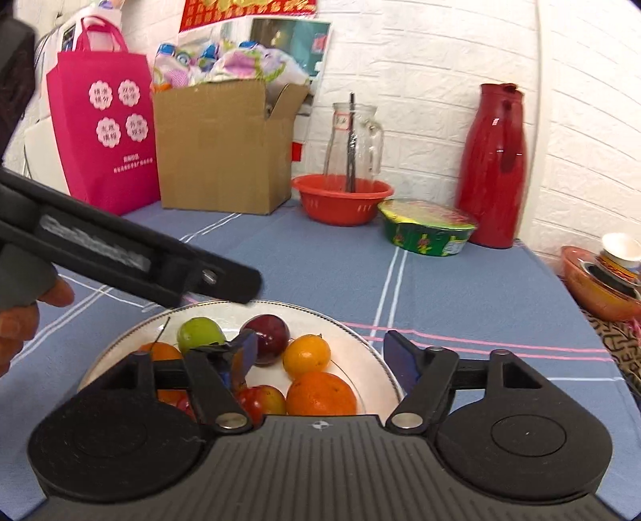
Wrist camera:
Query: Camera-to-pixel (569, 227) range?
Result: 0.494 m.
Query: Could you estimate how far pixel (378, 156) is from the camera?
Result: 0.454 m.
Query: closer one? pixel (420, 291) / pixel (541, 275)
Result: Pixel (420, 291).
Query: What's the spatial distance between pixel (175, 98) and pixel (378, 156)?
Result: 0.382 m.
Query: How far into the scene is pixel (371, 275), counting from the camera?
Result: 0.342 m.
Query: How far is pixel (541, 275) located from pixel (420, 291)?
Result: 0.229 m.
